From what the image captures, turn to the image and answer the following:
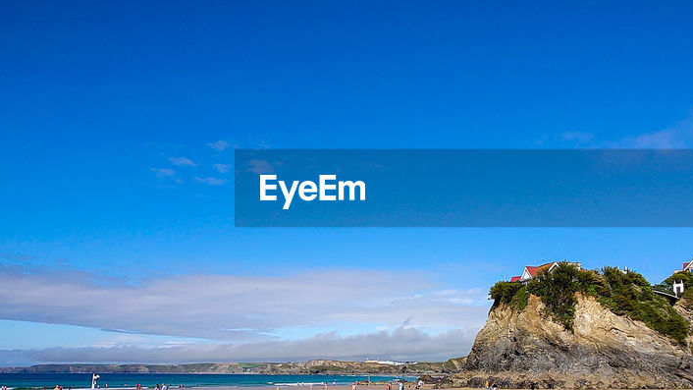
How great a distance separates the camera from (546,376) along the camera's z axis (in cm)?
7341

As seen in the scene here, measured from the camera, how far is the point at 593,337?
75.6m

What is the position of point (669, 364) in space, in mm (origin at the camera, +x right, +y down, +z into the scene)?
(39260, 20726, 71375)

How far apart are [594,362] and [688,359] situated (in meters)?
11.5

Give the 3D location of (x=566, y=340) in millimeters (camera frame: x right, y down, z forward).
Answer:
(28226, 18641, 76607)

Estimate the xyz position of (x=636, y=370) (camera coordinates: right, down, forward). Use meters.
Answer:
(35.13, 21.37, 71.66)

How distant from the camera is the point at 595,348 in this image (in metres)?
74.7

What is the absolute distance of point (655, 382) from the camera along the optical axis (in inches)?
2724

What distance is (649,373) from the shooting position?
70872mm

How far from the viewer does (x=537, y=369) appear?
7669 cm

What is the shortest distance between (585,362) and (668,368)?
977 centimetres

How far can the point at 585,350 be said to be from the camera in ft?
245

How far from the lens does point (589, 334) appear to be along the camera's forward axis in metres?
76.0

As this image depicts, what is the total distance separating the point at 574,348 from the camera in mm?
75467
